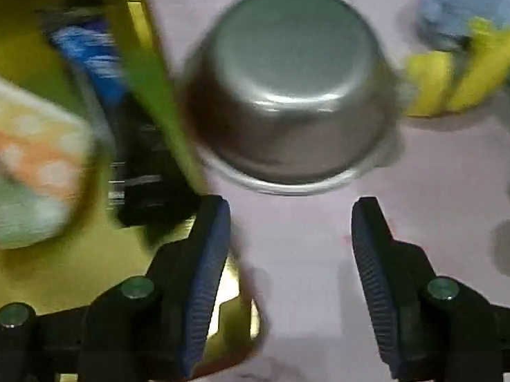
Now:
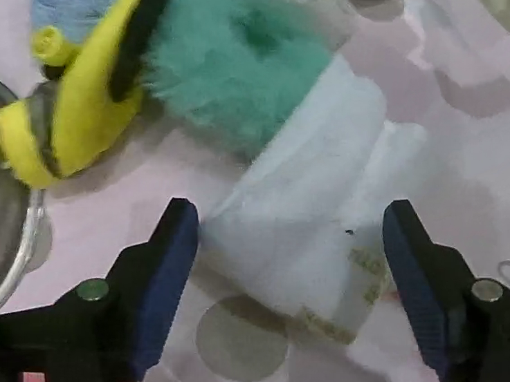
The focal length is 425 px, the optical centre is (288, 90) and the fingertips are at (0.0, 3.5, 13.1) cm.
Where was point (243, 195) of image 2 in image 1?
out of view
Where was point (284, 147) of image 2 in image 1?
out of view
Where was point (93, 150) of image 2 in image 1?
[470, 103]
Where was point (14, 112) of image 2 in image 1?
[439, 58]
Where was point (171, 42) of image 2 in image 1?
out of view
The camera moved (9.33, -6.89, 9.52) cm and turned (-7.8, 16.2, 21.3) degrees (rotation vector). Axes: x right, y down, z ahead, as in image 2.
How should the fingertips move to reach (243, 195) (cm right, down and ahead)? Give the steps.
Same point in image 1: out of view, so can't triangulate
Estimated depth ~ 12.0 cm
Right of the camera = (x - centre x) * depth / focal length = (243 - 288) * 12.0 / 425 = -1.3 cm
Down from the camera = (y - centre y) * depth / focal length = (195 - 90) * 12.0 / 425 = 3.0 cm
From the fingertips = (right, down, depth) - fingertips = (-1.3, 3.0, 12.0) - (0.0, 3.5, 13.1) = (-1.3, -0.5, -1.1) cm
Between the fingers? yes
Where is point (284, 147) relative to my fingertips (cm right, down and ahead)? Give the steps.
Same point in image 1: out of view, so can't triangulate
Estimated depth ~ 12.9 cm
Right of the camera = (x - centre x) * depth / focal length = (284 - 288) * 12.9 / 425 = -0.1 cm
Down from the camera = (y - centre y) * depth / focal length = (147 - 90) * 12.9 / 425 = 1.7 cm
From the fingertips = (right, down, depth) - fingertips = (-0.1, 1.7, 12.9) - (0.0, 3.5, 13.1) = (-0.1, -1.8, -0.2) cm
Between the fingers? maybe
